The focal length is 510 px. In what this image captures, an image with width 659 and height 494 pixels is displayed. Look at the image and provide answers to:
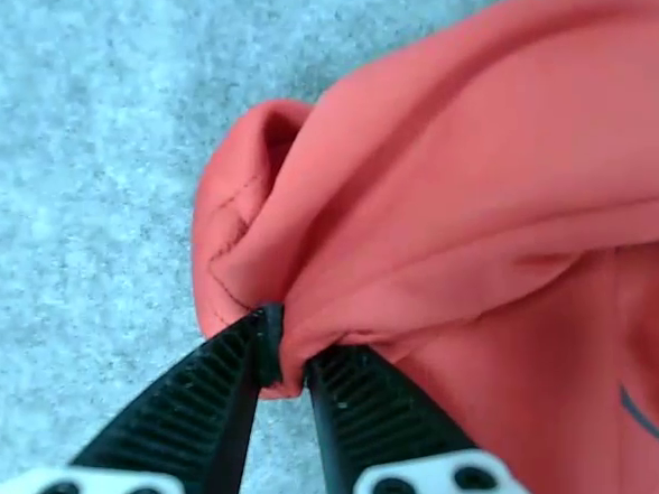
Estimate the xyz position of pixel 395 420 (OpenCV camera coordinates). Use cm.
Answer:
(1.2, 3.1, 9.3)

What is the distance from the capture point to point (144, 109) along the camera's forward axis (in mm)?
120

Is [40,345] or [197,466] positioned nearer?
[197,466]

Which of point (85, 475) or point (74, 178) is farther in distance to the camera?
point (74, 178)

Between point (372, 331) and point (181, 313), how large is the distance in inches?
1.96

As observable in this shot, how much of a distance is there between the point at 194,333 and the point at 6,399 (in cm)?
5.5

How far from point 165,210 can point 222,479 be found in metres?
0.065

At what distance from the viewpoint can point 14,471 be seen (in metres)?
0.141

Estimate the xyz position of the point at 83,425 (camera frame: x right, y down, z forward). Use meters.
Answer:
(-0.067, 0.048, 0.137)

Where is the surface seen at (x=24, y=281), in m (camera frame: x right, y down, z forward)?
(-0.079, 0.009, 0.129)

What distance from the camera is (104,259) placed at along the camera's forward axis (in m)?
0.127

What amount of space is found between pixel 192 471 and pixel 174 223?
0.063 metres

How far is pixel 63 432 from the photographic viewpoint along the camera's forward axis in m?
0.138

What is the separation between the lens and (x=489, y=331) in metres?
0.131

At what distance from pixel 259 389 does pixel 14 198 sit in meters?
0.077

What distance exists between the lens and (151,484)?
0.073m

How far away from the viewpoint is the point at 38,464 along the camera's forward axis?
0.461ft

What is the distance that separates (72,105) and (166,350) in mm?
65

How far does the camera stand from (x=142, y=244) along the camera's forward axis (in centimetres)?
12.6

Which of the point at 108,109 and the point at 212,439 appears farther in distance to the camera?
the point at 108,109

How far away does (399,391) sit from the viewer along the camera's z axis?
0.328ft
